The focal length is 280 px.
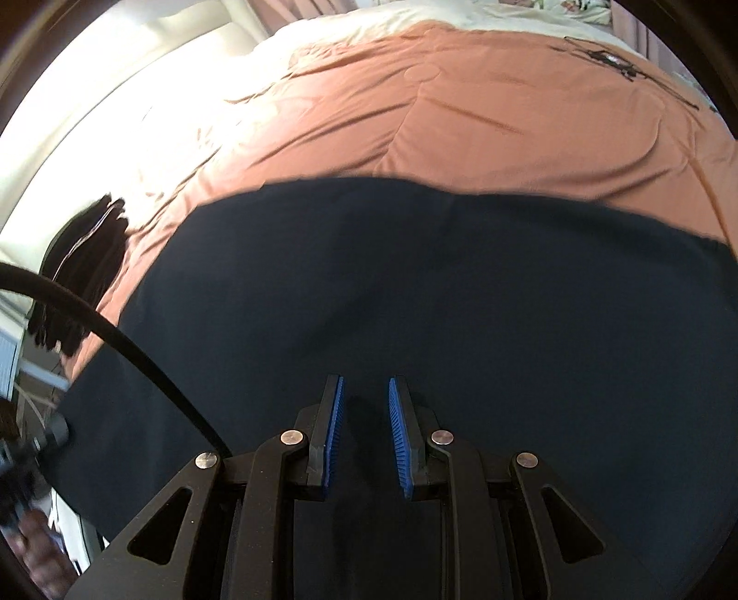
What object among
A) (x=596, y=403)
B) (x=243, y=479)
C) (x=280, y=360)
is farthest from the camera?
(x=280, y=360)

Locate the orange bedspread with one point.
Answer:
(461, 106)

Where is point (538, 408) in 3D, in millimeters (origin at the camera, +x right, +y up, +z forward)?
(80, -45, 114)

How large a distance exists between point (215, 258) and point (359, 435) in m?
0.180

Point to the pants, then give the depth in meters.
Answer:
[438, 286], 0.153 meters

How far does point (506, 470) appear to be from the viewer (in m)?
0.069

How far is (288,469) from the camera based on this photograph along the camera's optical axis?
0.070 metres

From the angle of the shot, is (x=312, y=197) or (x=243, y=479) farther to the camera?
(x=312, y=197)

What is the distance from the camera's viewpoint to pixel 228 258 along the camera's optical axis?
0.206m

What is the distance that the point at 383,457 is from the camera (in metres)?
0.122

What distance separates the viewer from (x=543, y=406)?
0.373 feet

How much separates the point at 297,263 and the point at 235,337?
0.208 feet

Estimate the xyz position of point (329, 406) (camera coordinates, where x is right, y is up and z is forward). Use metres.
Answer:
(-0.014, -0.033, 0.097)

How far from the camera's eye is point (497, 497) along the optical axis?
66 mm

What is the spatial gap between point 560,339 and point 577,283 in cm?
3.6

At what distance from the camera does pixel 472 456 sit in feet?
0.229

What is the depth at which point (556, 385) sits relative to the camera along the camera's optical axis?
115mm

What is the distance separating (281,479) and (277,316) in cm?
12.1

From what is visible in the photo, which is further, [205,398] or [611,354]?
[205,398]

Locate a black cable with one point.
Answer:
[125,346]
